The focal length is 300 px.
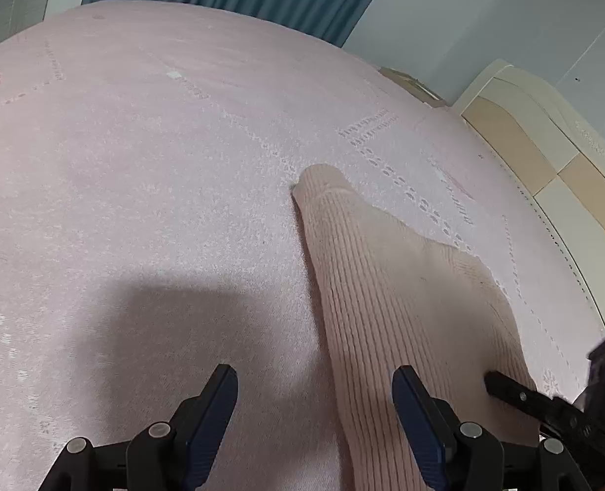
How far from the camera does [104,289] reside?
180 mm

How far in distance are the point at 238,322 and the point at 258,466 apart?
9.9 cm

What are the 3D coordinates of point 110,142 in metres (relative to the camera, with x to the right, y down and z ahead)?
(-0.214, -0.124, 0.278)

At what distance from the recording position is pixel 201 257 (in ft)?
0.742

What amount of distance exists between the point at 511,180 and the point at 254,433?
1.572 m

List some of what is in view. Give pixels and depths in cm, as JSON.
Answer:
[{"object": "pink bedspread", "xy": [123, 198], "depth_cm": 23.5}, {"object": "beige ribbed knit garment", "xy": [384, 306], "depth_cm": 21.4}]

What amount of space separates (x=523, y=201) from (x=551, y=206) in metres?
0.182

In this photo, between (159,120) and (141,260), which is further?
(159,120)

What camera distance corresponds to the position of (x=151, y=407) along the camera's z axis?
14.5 centimetres

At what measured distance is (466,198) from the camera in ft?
2.077

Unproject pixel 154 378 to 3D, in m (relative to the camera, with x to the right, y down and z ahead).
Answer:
(-0.092, 0.077, 0.157)

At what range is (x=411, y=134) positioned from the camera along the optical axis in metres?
0.745

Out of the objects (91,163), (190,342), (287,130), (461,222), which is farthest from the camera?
(461,222)

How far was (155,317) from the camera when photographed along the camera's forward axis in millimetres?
183

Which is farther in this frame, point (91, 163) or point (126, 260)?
point (91, 163)

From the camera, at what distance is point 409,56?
194.8cm

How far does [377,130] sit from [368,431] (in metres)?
0.610

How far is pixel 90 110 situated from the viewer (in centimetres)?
30.3
